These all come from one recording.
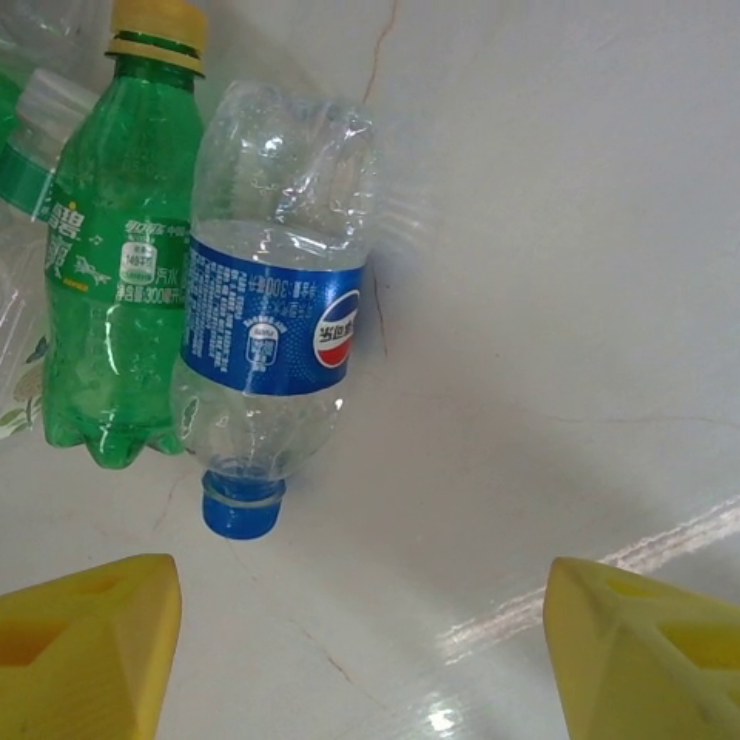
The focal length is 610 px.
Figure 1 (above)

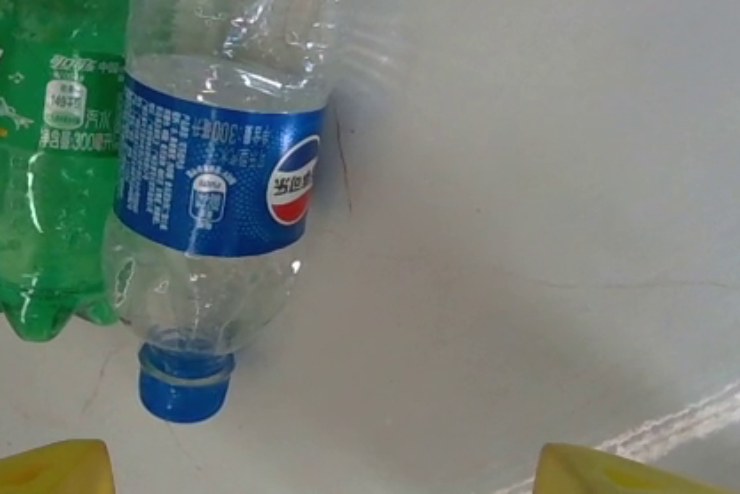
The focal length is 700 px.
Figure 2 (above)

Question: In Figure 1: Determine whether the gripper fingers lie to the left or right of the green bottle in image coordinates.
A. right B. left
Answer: A

